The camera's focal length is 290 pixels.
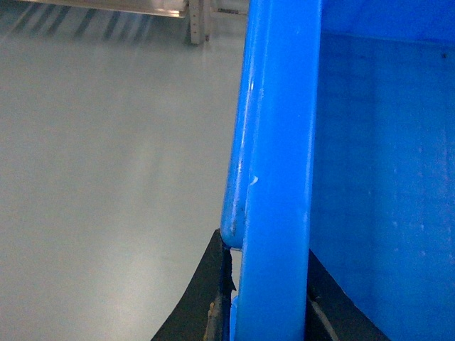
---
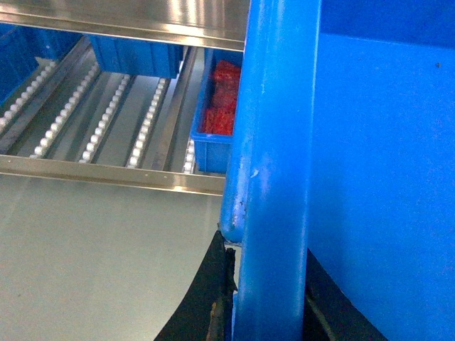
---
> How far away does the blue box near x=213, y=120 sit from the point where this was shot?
93.6 cm.
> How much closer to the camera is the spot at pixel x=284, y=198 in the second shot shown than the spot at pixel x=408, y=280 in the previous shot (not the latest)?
14.5 cm.
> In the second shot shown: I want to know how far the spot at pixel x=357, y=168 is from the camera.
23.6 cm.
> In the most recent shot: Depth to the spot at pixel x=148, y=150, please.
96.0 cm.
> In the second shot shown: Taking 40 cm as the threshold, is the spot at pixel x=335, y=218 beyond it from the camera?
No.
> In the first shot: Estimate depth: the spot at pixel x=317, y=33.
7.6 cm.
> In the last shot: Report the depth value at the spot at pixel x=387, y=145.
24.3 cm.
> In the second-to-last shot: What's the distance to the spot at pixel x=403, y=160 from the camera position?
22.9 cm.
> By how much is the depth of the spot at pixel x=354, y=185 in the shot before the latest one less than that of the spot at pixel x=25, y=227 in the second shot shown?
80.8 cm.
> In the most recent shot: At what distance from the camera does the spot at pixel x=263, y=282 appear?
6.7 cm.
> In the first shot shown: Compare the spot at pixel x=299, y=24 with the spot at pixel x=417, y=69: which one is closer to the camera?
The spot at pixel x=299, y=24.
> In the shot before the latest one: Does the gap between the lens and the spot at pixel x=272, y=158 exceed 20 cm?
No.
